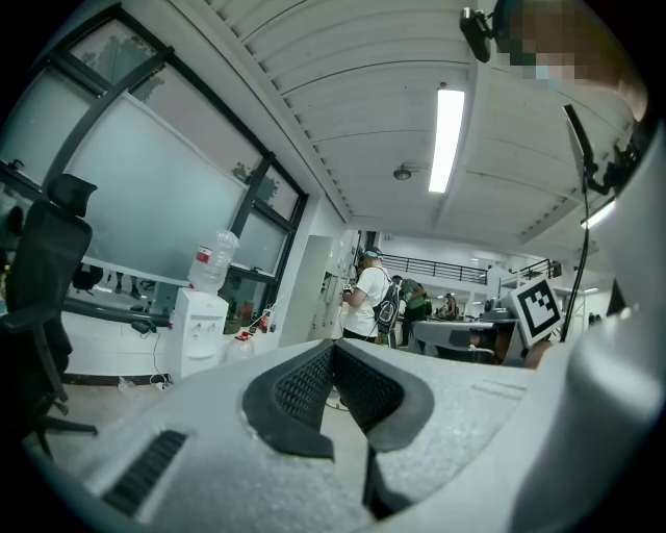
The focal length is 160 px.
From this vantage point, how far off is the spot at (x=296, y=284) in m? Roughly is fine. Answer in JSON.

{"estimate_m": 2.2}

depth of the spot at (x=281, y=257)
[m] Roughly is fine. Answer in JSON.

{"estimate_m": 2.3}

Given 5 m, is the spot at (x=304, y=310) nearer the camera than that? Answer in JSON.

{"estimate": true}

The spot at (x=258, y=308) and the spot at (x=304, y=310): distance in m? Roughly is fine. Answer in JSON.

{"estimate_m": 0.8}

